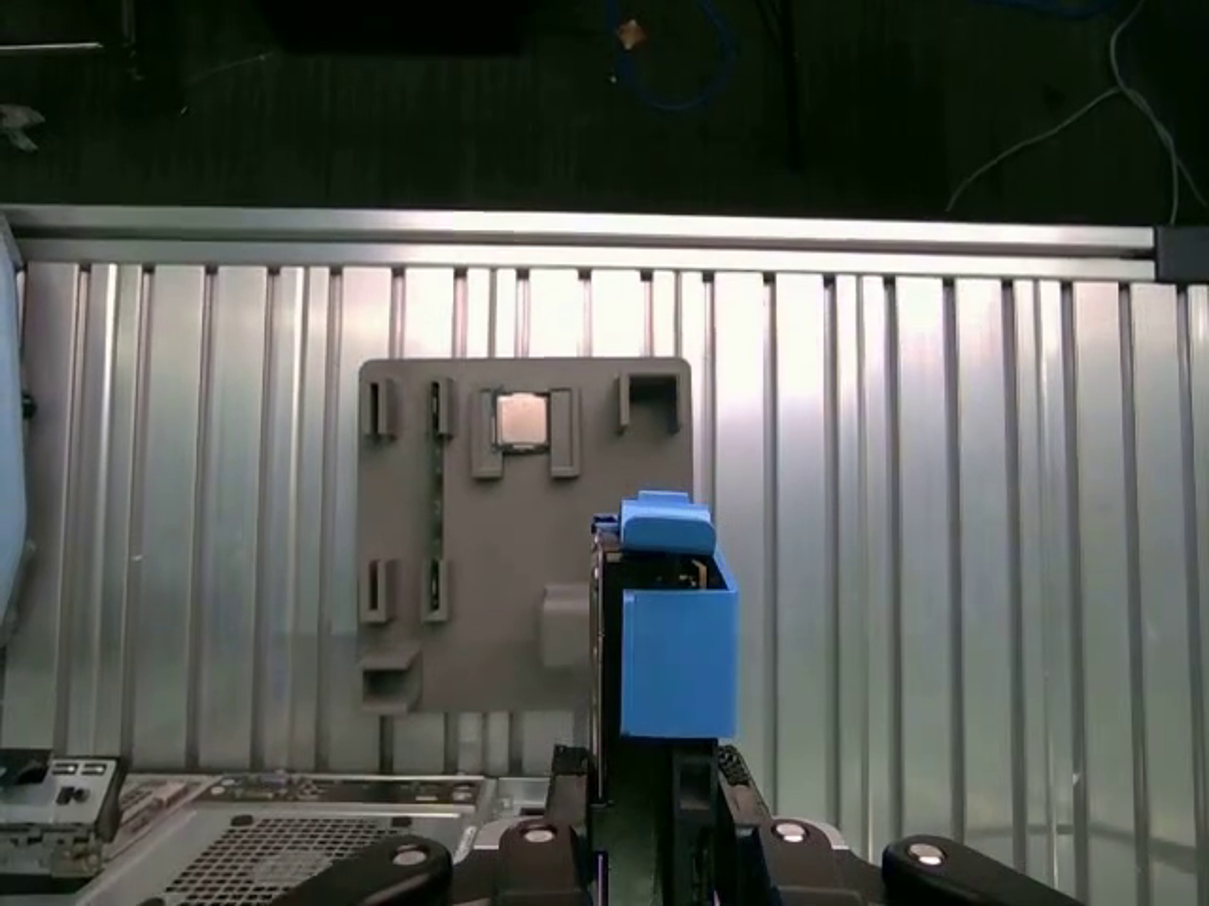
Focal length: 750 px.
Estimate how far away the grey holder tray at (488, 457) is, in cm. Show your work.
Actual span ≈ 21.2 cm
Opposite edges: (525, 361), (525, 708)
Span in pixels = 708 − 361 = 347 px
Depth = focal length × actual span ÷ span in pixels = 750 × 21.2 ÷ 347 = 45.8 cm
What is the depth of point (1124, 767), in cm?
46.9
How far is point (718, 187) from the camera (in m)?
1.295
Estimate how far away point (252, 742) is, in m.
0.452
